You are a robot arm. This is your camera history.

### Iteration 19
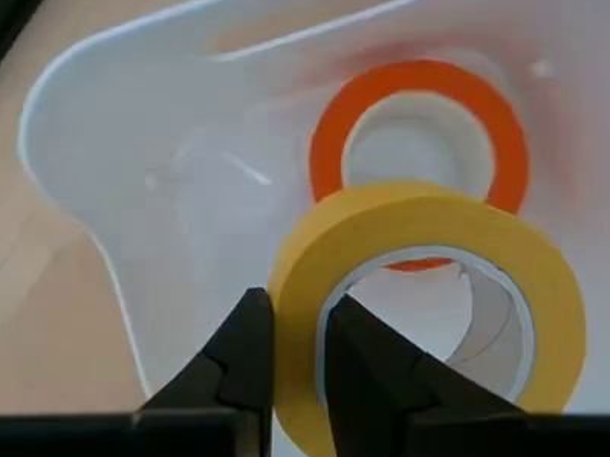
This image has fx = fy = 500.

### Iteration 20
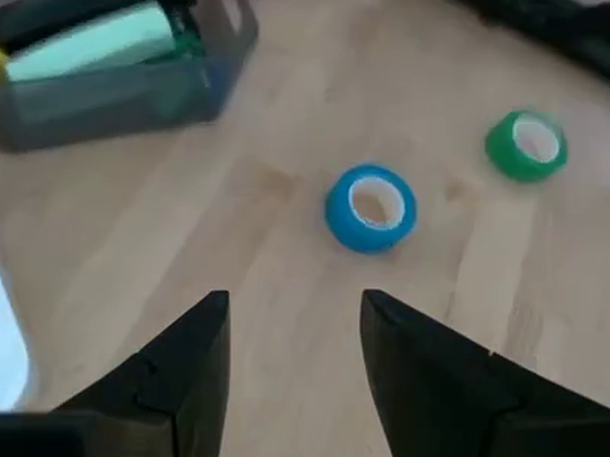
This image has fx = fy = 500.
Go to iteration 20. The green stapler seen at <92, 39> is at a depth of 314mm.
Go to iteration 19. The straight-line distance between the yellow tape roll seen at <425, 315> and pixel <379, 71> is 83mm.
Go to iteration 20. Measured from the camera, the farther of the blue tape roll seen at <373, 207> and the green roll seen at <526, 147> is the green roll.
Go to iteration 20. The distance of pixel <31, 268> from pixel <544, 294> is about 374mm.
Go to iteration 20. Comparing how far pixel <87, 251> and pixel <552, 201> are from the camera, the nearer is pixel <87, 251>.
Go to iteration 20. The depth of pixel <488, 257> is 403mm.
